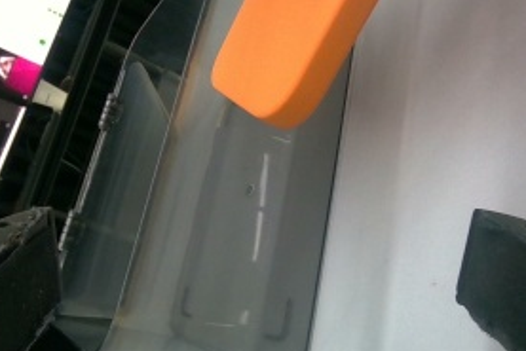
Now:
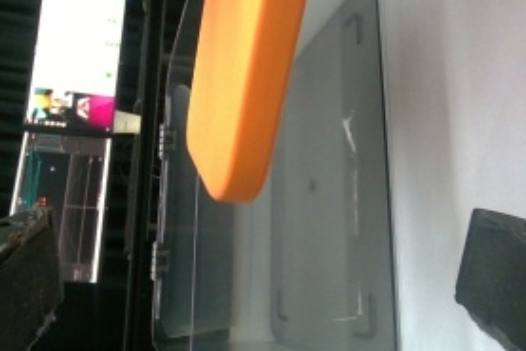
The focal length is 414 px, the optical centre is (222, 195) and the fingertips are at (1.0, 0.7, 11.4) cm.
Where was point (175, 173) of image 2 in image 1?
[110, 149]
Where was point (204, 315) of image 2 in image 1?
[103, 297]
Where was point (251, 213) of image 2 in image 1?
[172, 213]
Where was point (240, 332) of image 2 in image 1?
[135, 321]
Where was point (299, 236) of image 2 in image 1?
[222, 237]
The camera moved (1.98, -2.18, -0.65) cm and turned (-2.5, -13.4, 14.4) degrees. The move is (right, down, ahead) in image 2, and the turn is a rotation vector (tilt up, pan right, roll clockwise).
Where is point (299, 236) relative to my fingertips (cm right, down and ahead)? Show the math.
In image 1: (222, 237)
Lens distortion: small
With the camera's turn undone = (222, 237) rotated by (2.5, 13.4, -14.4) degrees = (328, 206)
Shift in y = 206 - 236 = -30 px
Pixels from centre = 206 - 195 = 11 px
Depth = (focal length × move down - pixels from centre × move ahead) / shift = (414 × (-2.18) - 11 × (-0.65)) / (-30) = (-902.52 - (-7.15)) / (-30) = -895.37 / (-30) = 29.8 cm
Right of the camera = (x - centre x) × depth / focal length = (299 - 222) × 29.8 / 414 = 5.5 cm
Down from the camera = (y - centre y) × depth / focal length = (236 - 195) × 29.8 / 414 = 3.0 cm
Offset = (right, down, depth) - fingertips = (5.5, 3.0, 29.8) - (1.0, 0.7, 11.4) = (4.5, 2.3, 18.4) cm
Is that point where the fingertips would close? no
